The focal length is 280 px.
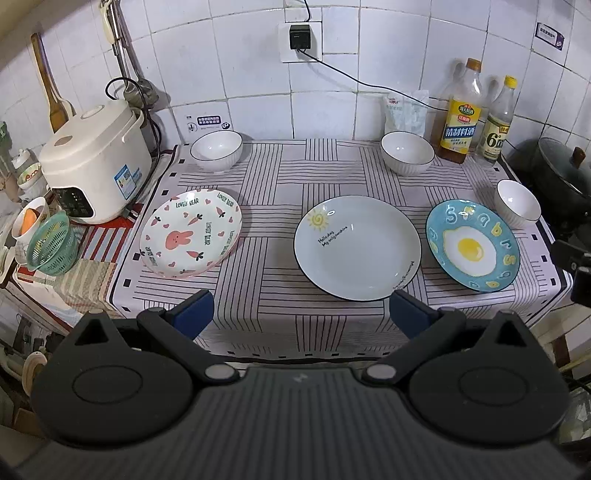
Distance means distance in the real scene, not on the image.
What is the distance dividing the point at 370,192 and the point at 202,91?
44.1 centimetres

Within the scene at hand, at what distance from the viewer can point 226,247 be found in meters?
0.45

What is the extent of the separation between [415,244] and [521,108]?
0.56 meters

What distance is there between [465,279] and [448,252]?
0.06m

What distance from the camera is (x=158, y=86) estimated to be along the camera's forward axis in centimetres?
53.3

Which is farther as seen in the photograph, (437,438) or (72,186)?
(72,186)

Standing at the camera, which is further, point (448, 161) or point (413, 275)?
point (448, 161)

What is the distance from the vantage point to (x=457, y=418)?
4.1cm

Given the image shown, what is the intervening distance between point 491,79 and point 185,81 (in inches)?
28.93

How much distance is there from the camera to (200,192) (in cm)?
51.3

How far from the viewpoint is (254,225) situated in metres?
0.49

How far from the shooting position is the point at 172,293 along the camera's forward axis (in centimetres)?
40.6

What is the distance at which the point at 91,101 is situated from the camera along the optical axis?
0.52 meters

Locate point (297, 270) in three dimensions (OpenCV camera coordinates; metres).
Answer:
(0.000, 0.058, 0.424)

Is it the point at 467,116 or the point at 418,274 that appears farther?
the point at 467,116

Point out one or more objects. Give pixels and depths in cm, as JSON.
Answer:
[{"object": "sun plate", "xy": [357, 248], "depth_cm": 44.1}, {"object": "striped cloth", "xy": [273, 207], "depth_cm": 51.2}, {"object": "egg plate", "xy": [473, 246], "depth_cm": 42.8}, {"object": "rabbit plate", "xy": [192, 233], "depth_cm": 48.0}, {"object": "rice cooker", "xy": [94, 163], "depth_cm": 40.0}]

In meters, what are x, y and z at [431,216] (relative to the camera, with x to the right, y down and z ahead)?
(0.235, -0.028, 0.446)

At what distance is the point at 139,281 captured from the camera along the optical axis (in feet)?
1.38
